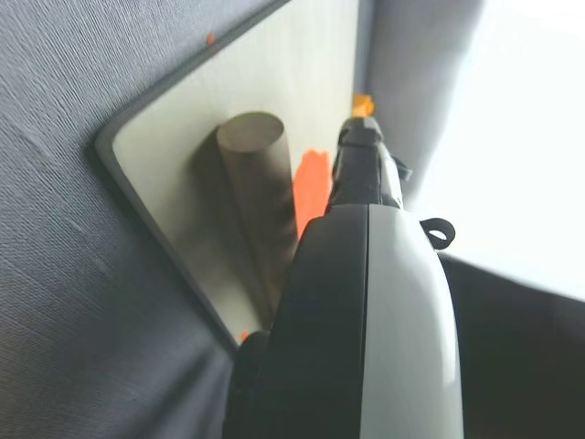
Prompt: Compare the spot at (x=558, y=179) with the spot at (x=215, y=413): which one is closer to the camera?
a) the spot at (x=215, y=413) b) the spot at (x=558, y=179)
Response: a

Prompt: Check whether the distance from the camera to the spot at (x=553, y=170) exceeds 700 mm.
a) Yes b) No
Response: b

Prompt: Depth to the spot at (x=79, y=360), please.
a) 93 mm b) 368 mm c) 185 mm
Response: a

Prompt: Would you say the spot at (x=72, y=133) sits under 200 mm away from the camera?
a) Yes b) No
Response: a

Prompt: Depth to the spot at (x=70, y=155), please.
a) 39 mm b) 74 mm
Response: b

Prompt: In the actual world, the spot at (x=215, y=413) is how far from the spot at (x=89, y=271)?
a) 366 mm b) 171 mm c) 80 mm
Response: b

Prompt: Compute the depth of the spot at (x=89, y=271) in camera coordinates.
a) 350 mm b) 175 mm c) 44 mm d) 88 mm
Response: d

